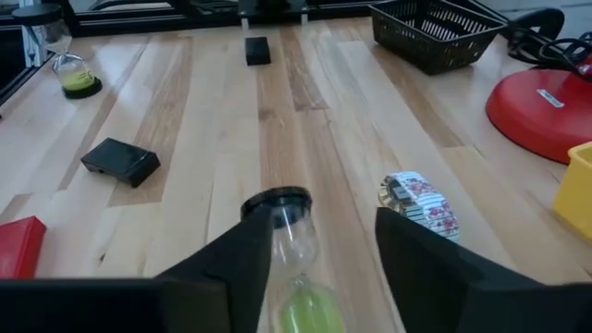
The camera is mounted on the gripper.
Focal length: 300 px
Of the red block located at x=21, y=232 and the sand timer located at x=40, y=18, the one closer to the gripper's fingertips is the red block.
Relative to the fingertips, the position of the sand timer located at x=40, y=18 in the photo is higher.
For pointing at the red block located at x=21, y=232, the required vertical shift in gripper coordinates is down.
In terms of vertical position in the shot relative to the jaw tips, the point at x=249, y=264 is further down.
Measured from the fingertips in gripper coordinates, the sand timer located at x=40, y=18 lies 11.4 inches to the left, 3.8 inches up and 10.4 inches forward.
